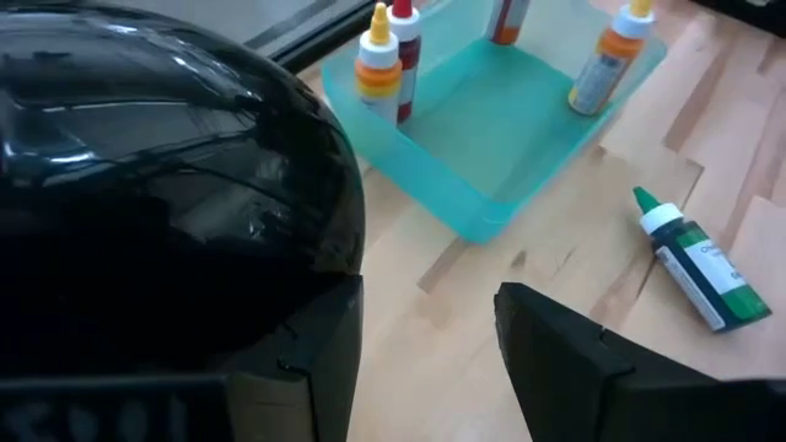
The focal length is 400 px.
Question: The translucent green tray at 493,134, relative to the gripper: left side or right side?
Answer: Right.

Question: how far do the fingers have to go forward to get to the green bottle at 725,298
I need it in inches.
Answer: 5.3 in.

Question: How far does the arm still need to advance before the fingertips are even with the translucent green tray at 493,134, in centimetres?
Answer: 27.7 cm.

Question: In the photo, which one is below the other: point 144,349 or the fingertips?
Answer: Point 144,349.

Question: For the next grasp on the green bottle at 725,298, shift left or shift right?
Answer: Right.

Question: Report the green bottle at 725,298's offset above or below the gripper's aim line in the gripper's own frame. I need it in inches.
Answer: 3.2 in down.

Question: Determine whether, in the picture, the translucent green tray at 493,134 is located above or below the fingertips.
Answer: Above.

